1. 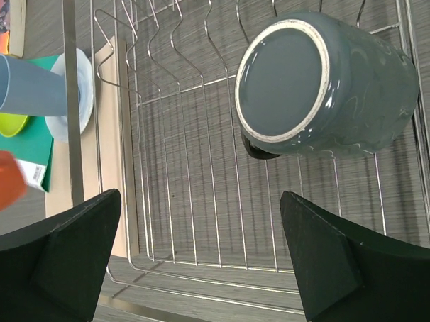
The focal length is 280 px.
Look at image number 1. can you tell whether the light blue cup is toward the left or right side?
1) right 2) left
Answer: 2)
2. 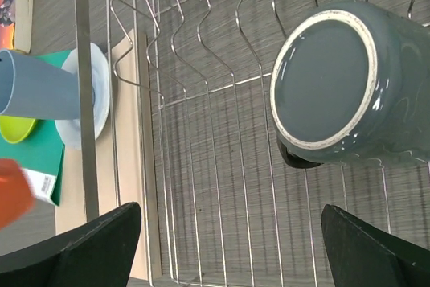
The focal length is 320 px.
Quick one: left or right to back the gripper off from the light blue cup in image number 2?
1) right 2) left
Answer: 1)
